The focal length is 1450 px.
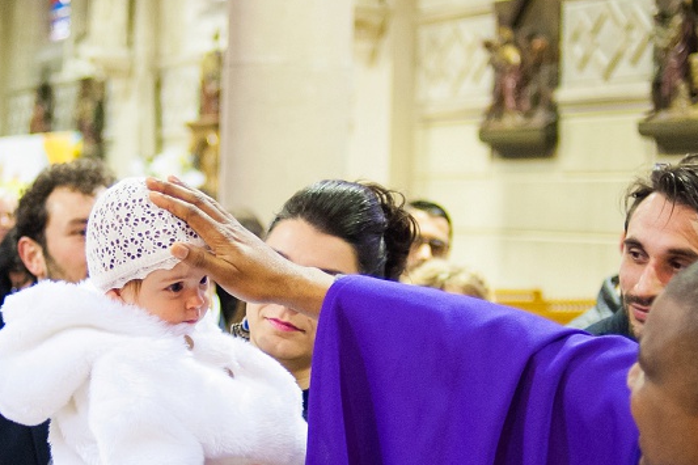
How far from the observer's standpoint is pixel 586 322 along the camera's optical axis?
12.6ft

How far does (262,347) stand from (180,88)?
14903 millimetres

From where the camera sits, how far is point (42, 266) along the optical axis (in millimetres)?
3545

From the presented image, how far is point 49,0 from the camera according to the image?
70.9ft

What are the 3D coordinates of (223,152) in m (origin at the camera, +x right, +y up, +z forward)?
(-0.58, 0.37, 6.63)

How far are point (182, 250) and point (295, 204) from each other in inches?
21.2

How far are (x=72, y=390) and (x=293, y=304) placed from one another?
378mm

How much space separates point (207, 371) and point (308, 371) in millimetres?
413

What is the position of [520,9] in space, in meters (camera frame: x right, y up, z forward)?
(1.45, 1.89, 12.55)

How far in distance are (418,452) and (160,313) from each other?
1.61ft

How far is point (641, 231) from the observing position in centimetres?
258

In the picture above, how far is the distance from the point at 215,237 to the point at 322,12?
448 cm

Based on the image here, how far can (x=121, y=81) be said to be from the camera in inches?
712

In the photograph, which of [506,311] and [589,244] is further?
[589,244]

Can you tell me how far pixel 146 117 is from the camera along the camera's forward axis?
17.9 m

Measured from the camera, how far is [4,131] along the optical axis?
22.5m

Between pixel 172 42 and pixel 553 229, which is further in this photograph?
pixel 172 42

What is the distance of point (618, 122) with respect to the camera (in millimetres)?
11640

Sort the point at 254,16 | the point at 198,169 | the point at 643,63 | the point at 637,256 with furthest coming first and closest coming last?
the point at 198,169, the point at 643,63, the point at 254,16, the point at 637,256

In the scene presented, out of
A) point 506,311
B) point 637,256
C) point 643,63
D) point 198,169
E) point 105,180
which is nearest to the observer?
point 506,311

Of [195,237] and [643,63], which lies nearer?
[195,237]

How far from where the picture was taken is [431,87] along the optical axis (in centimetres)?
1379

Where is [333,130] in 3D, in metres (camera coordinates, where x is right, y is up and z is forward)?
(-0.07, 0.46, 6.52)
